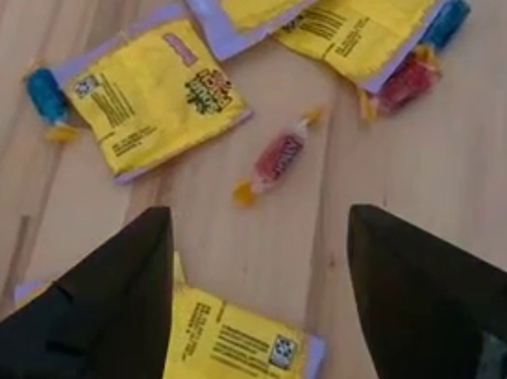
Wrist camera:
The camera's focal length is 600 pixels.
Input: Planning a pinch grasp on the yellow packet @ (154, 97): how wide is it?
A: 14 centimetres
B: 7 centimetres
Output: B
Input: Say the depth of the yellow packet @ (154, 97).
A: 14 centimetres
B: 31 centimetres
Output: B
